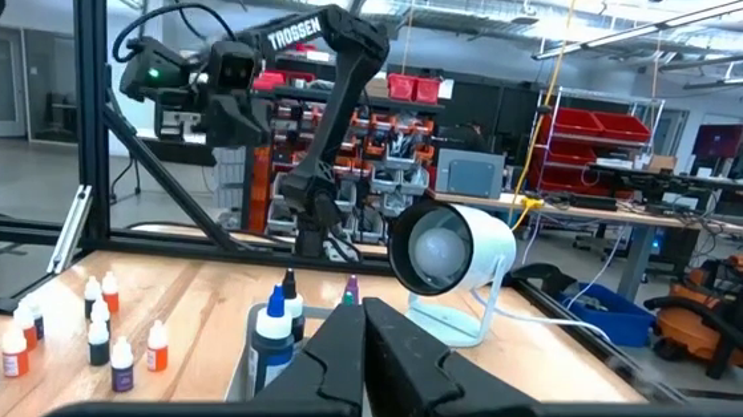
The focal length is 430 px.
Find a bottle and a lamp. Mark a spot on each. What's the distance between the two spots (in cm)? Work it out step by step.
Bottle: at (271, 343), depth ~ 32.9 cm
Lamp: at (452, 245), depth ~ 50.1 cm
Difference in the image plane ~ 20.4 cm
Depth difference = 50.1 - 32.9 = 17.2 cm
Straight-line distance = sqrt(difference in the image plane**2 + depth difference**2) = sqrt(20.4**2 + 17.2**2) = 26.7 cm
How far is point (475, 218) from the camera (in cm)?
48.4
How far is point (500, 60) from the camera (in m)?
4.47
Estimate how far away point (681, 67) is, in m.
4.33
